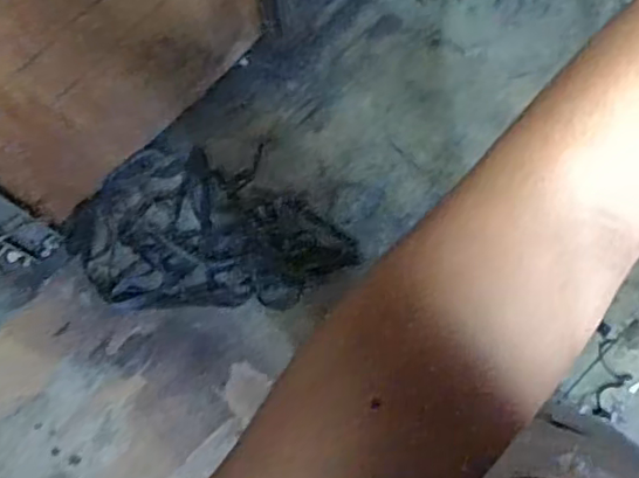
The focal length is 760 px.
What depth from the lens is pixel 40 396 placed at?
1.510 meters

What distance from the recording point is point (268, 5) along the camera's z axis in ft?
5.095

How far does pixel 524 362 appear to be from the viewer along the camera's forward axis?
0.258 m

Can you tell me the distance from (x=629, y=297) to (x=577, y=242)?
1385 millimetres

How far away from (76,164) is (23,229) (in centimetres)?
16.6

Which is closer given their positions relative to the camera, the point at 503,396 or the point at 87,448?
the point at 503,396

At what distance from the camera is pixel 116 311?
60.77 inches

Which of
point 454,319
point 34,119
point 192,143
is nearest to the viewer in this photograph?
point 454,319

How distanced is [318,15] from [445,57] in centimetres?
31.9

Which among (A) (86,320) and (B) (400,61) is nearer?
(A) (86,320)

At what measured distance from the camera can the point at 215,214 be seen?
1.614 meters

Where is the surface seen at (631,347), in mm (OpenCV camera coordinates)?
(642, 224, 1538)

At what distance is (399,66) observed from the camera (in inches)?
68.52

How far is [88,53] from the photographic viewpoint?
1.290m

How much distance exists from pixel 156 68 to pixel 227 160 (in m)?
0.260

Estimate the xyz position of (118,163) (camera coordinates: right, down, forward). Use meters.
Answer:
(-0.403, -0.153, 1.532)

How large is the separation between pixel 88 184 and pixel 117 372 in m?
0.382

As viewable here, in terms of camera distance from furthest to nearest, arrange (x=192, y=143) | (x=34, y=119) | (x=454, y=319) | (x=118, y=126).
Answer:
1. (x=192, y=143)
2. (x=118, y=126)
3. (x=34, y=119)
4. (x=454, y=319)

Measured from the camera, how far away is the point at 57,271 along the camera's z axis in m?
1.569

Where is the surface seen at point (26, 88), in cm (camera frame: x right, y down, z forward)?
(-47.2, -24.3, 123.4)

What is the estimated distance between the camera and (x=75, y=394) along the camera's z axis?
1.510 metres

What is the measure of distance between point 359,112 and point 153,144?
0.462 meters

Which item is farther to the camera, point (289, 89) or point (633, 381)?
point (289, 89)
